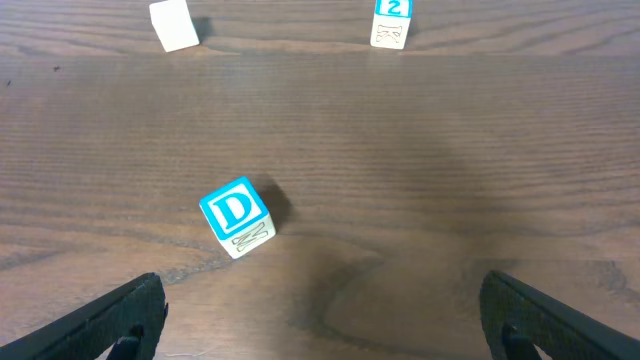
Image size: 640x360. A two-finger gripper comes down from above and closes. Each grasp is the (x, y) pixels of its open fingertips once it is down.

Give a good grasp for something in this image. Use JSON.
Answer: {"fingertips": [[202, 247], [280, 201]]}

